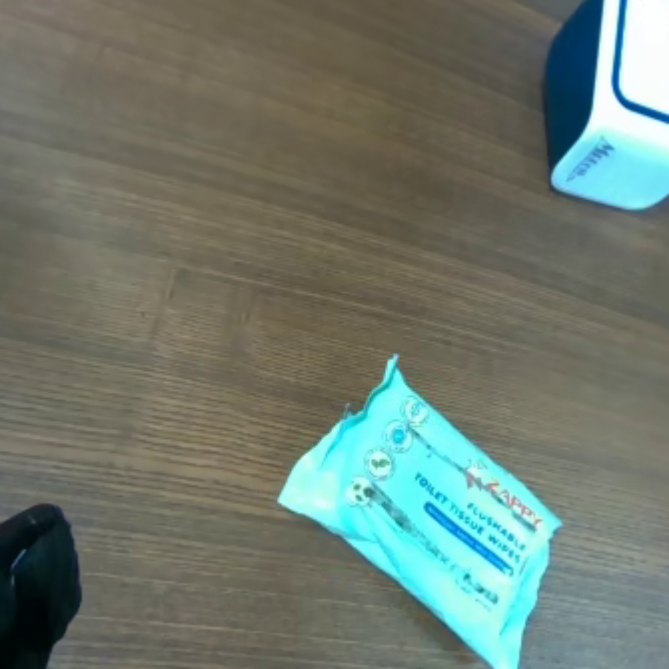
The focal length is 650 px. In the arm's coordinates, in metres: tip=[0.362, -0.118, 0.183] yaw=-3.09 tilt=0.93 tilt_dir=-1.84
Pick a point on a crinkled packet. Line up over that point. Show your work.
Crinkled packet: at (394, 480)
Going straight down, the gripper lands at: (196, 571)
Error right in the picture ≈ 0.075 m
Error up in the picture ≈ 0.038 m
Picture right, in the arm's axes = (cos(yaw), sin(yaw)) = (cos(-3.09), sin(-3.09)) = (-0.999, -0.052)
Picture up, in the arm's axes = (-sin(yaw), cos(yaw)) = (0.052, -0.999)
Move = error right × picture right + error up × picture up = 0.075 × (-0.999, -0.052) + 0.038 × (0.052, -0.999) = (-0.073, -0.042) m
Goal = tip + move = (0.362, -0.118) + (-0.073, -0.042) = (0.289, -0.160) m
Distance to move = √((-0.073)² + (-0.042)²) = 0.084 m
Lined up before the move (within 0.02 m)? 0.084 ≥ 0.02, so no
